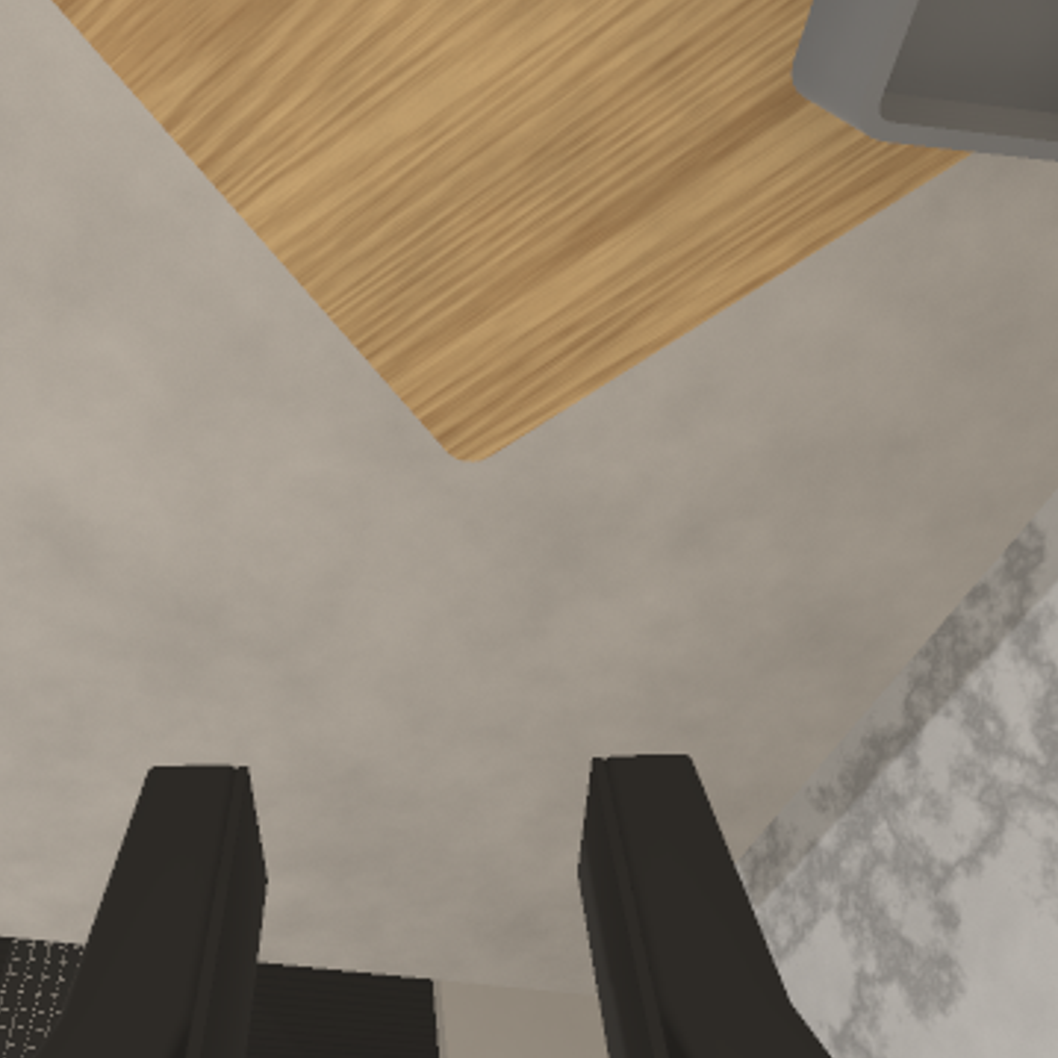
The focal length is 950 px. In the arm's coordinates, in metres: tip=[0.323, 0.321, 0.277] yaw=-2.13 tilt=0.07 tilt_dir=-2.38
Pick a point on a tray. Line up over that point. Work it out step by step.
Tray: at (1056, 4)
Where the gripper would land: (360, 163)
Error right in the image ≈ 0.217 m
Error up in the image ≈ 0.043 m
Image right, in the arm's axes = (cos(yaw), sin(yaw)) = (cos(-2.13), sin(-2.13)) = (-0.531, -0.848)
Image up, in the arm's axes = (-sin(yaw), cos(yaw)) = (0.848, -0.531)
Move = error right × image right + error up × image up = 0.217 × (-0.531, -0.848) + 0.043 × (0.848, -0.531) = (-0.079, -0.207) m
Target = tip + move = (0.323, 0.321) + (-0.079, -0.207) = (0.244, 0.114) m
Distance to move = √((-0.079)² + (-0.207)²) = 0.222 m
Lined up to begin with (within 0.02 m)? 0.222 ≥ 0.02, so no
